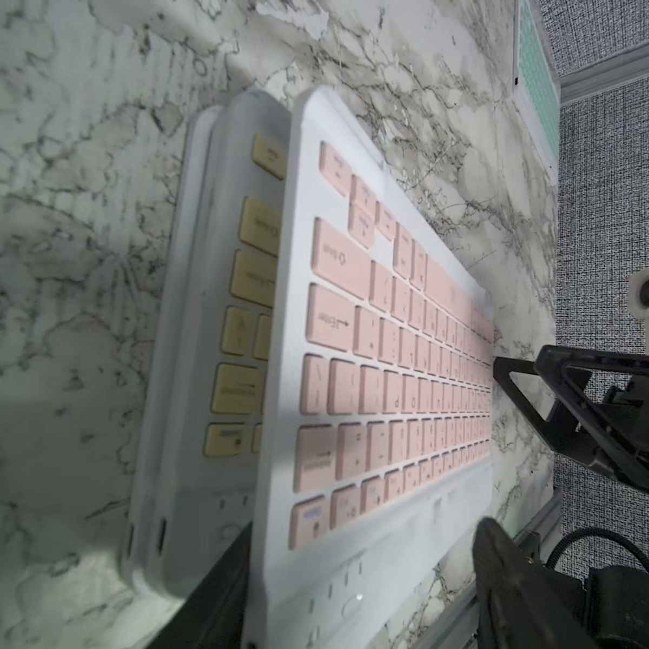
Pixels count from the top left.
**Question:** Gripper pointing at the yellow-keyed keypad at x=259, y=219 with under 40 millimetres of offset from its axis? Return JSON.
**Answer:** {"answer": false}

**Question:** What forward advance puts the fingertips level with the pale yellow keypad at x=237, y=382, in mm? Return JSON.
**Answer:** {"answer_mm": 33}

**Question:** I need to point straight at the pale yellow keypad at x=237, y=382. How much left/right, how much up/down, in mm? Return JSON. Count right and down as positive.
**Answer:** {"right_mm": -40, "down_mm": -23}

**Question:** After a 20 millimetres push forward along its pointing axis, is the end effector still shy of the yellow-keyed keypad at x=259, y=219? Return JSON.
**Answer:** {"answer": true}

